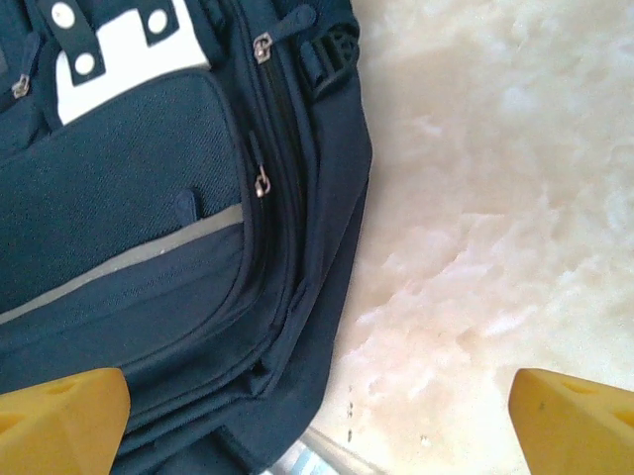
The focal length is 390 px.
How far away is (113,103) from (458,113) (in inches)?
8.09

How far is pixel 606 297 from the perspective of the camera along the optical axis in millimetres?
192

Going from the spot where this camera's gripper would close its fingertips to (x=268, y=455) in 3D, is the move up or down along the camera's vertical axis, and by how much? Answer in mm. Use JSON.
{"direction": "down", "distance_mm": 76}

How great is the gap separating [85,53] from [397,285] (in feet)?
0.819

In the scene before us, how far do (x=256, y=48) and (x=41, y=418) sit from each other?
0.215 m

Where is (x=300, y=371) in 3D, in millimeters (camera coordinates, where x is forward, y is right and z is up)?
(207, -9, -69)

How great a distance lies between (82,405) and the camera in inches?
3.04

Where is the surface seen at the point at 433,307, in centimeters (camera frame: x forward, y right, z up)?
(21.5, 6.4, -3.6)

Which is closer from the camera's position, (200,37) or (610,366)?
(610,366)

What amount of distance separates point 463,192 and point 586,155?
2.58 inches

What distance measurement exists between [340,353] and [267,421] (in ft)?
0.176

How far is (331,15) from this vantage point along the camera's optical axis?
0.227m

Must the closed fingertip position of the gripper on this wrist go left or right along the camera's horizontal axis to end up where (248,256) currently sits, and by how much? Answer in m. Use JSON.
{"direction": "left", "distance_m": 0.034}

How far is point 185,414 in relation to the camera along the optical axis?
0.190 meters

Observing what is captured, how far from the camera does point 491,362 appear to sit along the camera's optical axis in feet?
0.663

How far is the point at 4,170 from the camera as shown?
24.7 centimetres

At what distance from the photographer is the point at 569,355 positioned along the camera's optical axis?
7.58 inches

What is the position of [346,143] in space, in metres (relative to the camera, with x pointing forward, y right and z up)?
(0.218, 0.016, 0.055)

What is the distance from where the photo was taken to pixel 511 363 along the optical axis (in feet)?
0.654

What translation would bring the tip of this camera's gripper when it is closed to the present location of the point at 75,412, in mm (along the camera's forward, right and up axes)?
(-18, -48, 2)

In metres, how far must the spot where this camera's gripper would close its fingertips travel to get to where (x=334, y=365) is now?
0.137

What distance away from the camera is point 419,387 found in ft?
0.689

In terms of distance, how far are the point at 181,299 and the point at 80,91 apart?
0.166 meters
